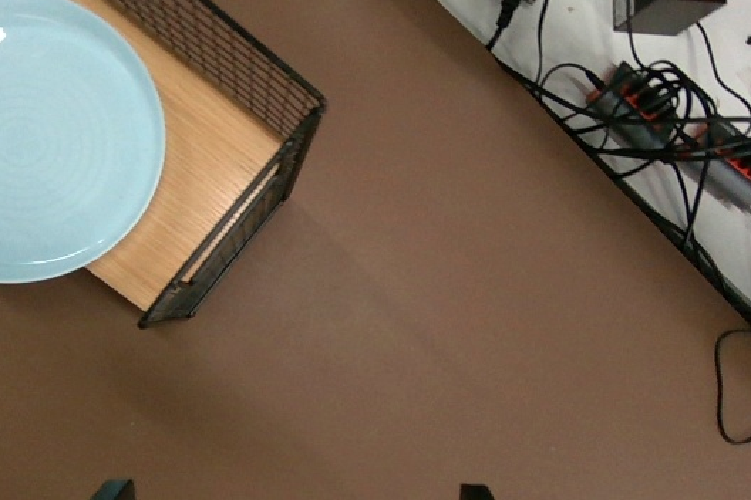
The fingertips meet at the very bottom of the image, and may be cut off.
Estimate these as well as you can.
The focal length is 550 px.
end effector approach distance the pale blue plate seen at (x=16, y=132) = 20.6 cm
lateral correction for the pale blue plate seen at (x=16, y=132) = left
